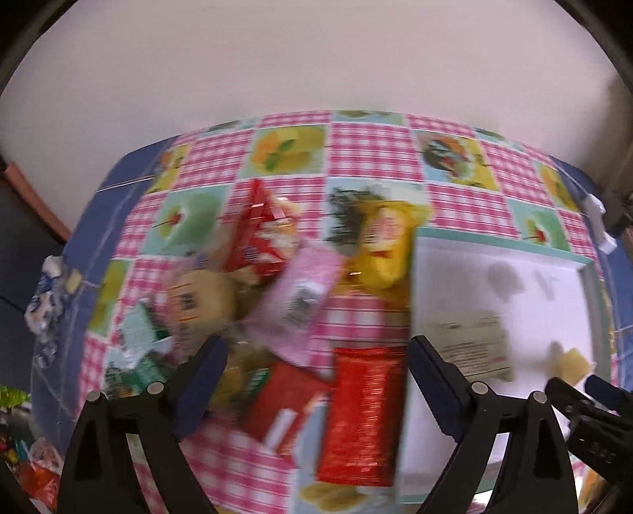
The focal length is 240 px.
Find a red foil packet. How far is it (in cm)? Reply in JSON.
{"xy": [264, 236], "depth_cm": 17.6}
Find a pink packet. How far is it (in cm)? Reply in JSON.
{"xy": [284, 316], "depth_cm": 17.7}
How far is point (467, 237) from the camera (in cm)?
20.0
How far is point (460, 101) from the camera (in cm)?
28.7
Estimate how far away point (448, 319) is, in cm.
19.0
